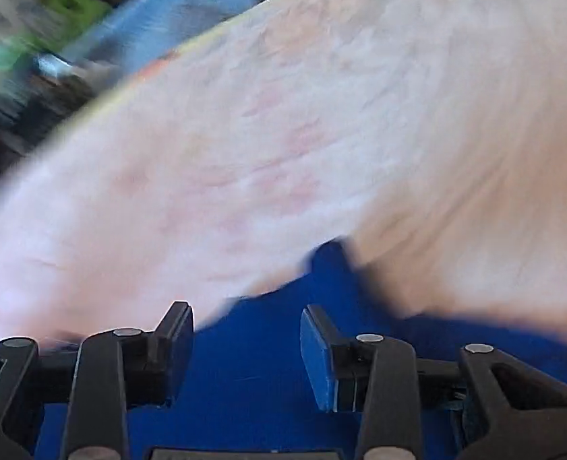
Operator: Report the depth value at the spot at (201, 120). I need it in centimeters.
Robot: Somewhere near 36.9 cm.
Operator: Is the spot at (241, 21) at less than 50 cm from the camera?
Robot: Yes
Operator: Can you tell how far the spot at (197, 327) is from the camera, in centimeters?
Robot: 25.3 cm.
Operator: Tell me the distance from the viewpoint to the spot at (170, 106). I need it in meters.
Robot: 0.419 m, roughly.
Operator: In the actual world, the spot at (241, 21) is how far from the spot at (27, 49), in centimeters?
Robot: Just about 178.2 cm.
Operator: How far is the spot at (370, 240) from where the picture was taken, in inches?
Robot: Its depth is about 8.6 in.
